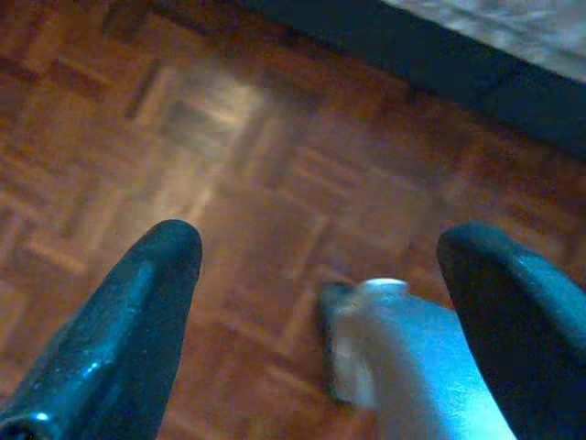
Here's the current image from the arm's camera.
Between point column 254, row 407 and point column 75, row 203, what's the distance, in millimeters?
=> 503
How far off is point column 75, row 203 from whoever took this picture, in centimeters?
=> 69.2
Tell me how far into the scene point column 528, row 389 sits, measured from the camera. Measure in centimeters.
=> 6.8
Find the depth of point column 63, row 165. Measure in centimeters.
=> 69.7
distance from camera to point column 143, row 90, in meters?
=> 0.690
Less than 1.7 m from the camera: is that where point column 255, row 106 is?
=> yes
